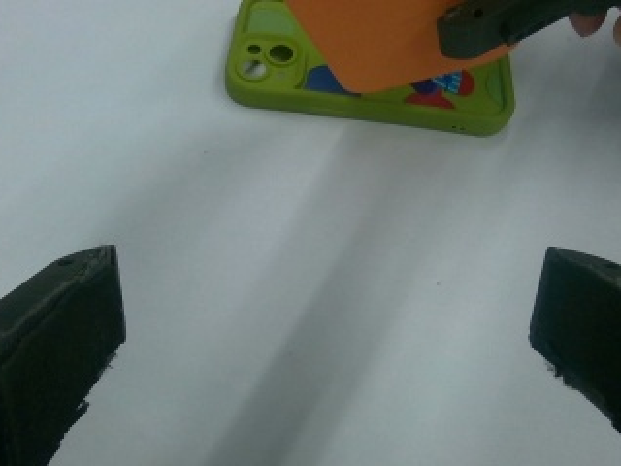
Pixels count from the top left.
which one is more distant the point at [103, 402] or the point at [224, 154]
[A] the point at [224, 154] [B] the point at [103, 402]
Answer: [A] the point at [224, 154]
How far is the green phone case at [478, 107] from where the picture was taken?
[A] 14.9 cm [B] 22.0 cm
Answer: [B] 22.0 cm
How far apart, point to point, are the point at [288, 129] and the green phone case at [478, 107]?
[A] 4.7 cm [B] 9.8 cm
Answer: [B] 9.8 cm
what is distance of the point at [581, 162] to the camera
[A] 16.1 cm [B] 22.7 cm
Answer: [B] 22.7 cm
